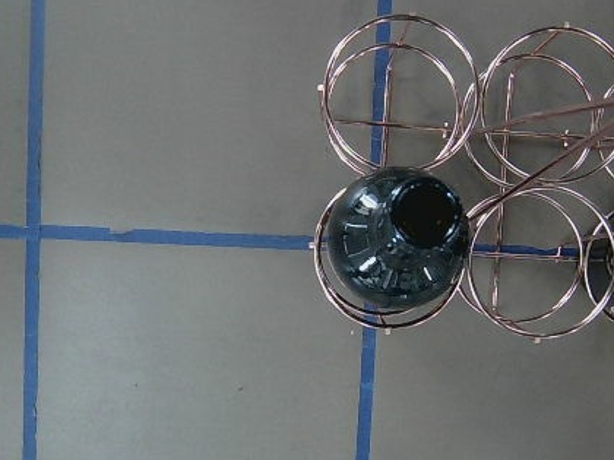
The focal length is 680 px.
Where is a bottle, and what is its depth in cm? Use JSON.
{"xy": [396, 225], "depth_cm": 23.7}
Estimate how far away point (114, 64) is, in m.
0.47
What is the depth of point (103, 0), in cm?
47.1
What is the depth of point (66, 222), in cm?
48.3
